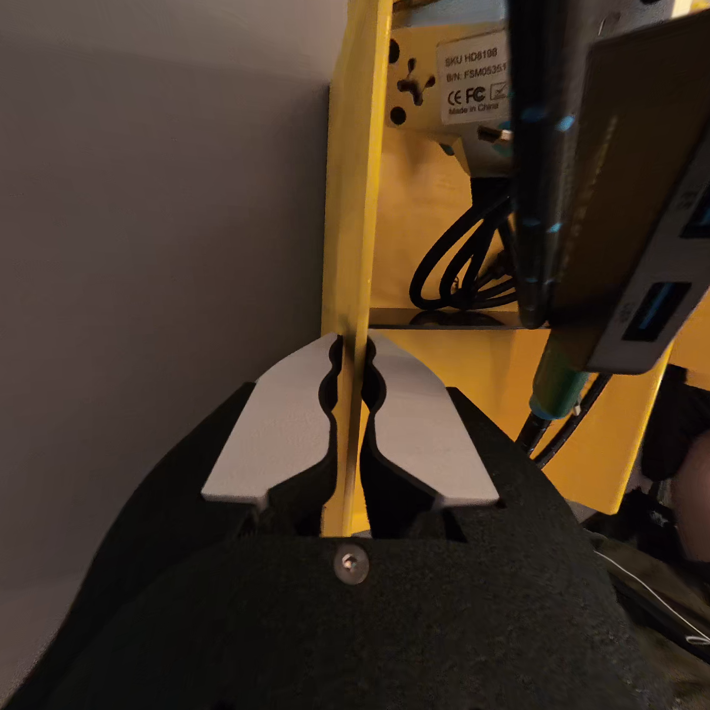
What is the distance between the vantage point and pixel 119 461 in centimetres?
18.7

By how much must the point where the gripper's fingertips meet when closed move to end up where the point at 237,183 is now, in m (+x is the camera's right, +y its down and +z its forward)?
(-0.067, -0.091, 0.028)

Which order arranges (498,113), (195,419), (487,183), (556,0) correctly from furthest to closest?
(195,419)
(487,183)
(498,113)
(556,0)

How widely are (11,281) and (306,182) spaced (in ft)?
0.534

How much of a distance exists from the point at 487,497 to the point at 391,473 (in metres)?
0.021

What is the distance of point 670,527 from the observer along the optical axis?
45.6cm

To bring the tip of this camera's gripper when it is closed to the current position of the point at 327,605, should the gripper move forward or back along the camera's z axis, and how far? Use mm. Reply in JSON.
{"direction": "back", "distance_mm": 99}

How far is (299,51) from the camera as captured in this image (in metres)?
0.167

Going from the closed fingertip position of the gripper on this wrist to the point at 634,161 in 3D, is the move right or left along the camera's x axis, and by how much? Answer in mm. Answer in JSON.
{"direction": "right", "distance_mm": 55}

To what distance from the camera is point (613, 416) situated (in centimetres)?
20.9

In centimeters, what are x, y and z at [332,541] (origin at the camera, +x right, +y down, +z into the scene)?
(-0.4, 3.3, 5.2)

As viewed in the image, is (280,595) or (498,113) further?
(498,113)

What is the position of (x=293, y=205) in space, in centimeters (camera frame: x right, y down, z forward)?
(-3.8, -9.3, 18.5)

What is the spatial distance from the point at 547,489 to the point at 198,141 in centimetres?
21.5

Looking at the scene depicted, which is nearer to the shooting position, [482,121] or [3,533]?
[482,121]

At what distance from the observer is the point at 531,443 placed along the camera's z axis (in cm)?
11.4

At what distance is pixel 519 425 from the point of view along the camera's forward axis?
0.259 metres

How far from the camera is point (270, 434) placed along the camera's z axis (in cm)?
7.7

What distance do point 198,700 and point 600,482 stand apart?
27.3cm

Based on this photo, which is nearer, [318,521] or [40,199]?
[40,199]

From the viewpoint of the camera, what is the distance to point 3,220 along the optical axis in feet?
0.469

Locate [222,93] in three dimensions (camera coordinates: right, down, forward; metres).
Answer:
(-0.071, -0.141, 0.160)

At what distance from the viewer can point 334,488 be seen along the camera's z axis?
0.078 metres

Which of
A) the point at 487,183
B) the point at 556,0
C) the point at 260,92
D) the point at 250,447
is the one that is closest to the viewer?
the point at 556,0

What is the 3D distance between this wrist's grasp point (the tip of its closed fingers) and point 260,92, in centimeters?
14.8

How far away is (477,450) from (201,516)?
0.063m

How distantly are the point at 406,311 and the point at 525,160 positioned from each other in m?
0.143
